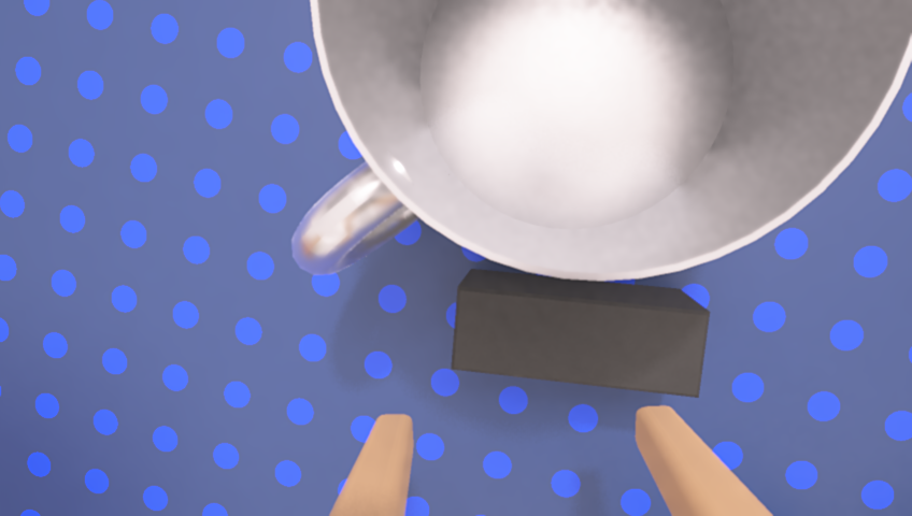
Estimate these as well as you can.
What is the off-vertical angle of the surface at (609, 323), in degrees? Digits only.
90
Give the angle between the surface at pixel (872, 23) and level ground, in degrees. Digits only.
90
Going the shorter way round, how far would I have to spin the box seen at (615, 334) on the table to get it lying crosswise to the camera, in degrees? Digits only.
5
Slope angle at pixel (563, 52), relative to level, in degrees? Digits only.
0
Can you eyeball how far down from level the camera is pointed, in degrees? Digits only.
80
